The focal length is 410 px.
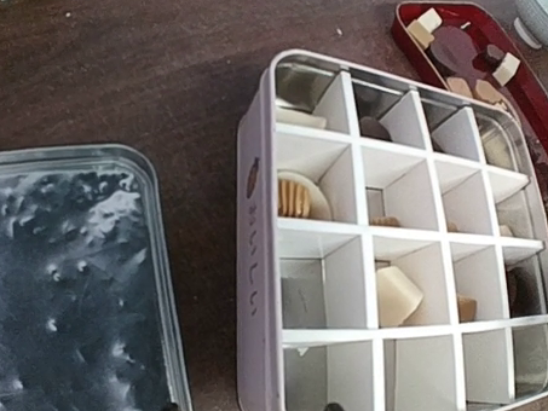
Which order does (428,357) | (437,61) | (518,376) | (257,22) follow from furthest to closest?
(437,61)
(257,22)
(518,376)
(428,357)

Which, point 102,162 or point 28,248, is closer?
point 28,248

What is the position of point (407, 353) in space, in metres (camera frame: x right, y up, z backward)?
(0.072, -0.078, -0.200)

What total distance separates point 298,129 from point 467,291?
138 mm

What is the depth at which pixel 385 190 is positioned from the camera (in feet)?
0.79

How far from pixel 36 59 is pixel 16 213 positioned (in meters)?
0.10

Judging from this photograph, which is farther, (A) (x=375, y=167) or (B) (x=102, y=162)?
(A) (x=375, y=167)

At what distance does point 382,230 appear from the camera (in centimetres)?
17.9

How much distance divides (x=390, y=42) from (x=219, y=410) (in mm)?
298

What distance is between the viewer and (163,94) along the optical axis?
0.742 feet

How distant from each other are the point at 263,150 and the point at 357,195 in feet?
0.15

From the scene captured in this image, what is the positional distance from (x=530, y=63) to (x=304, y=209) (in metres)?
0.41

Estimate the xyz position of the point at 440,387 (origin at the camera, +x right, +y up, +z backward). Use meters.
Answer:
(0.082, -0.087, -0.173)

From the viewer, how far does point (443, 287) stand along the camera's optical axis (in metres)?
0.18

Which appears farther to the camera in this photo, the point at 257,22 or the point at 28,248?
the point at 257,22

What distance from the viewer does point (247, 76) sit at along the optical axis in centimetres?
25.0

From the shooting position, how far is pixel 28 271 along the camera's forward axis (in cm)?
16.6

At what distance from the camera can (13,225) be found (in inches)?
6.72

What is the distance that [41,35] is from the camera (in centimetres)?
21.4

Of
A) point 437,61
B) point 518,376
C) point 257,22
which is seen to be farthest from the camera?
point 437,61

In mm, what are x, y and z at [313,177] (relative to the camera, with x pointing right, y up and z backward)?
(21, 15, -217)

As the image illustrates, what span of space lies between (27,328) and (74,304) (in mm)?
26

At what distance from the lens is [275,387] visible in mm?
136
